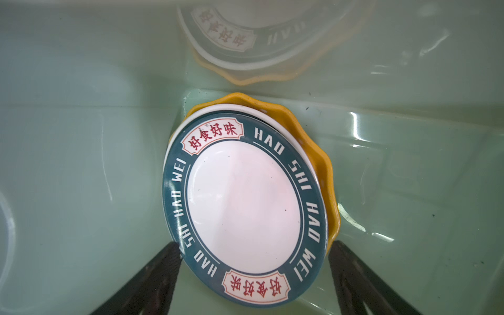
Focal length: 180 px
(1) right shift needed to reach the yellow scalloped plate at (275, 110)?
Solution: Yes
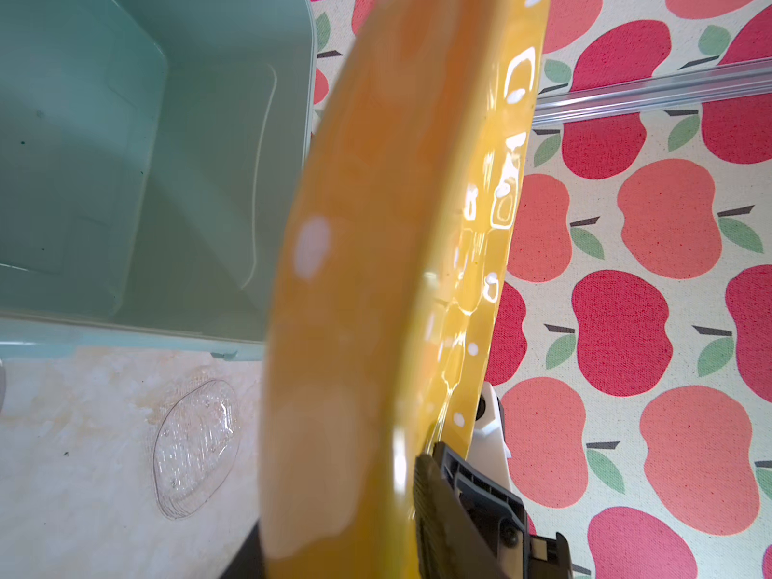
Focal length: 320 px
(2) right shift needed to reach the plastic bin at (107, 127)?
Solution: No
